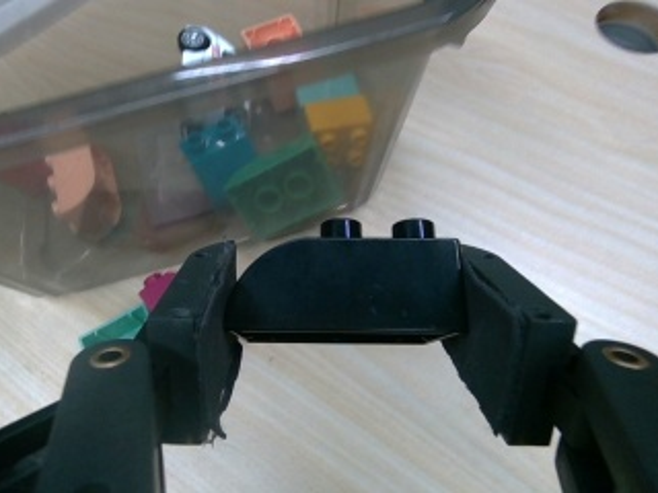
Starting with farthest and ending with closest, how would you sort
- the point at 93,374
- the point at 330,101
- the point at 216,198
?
1. the point at 216,198
2. the point at 330,101
3. the point at 93,374

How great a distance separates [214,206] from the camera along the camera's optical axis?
0.603ft

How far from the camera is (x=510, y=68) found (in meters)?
0.285

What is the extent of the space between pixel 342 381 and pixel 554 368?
0.141 meters

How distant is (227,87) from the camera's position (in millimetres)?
109

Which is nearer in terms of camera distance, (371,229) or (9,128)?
(9,128)

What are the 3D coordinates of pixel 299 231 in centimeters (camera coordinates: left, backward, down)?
(1.6, -23.7, -0.8)

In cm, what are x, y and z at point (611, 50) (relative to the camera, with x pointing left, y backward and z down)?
(-17.8, -29.2, -12.4)

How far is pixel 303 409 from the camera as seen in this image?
0.652 ft

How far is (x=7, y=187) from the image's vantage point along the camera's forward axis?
0.127m

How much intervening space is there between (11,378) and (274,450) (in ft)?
0.428

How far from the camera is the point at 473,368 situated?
87 millimetres

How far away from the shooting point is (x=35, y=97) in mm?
274

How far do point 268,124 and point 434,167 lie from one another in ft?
0.438

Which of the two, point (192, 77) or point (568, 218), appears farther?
point (568, 218)

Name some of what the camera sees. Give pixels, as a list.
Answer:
- black arched brick (346, 280)

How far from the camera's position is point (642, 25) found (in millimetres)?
315

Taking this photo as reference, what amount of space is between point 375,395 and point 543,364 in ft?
0.456
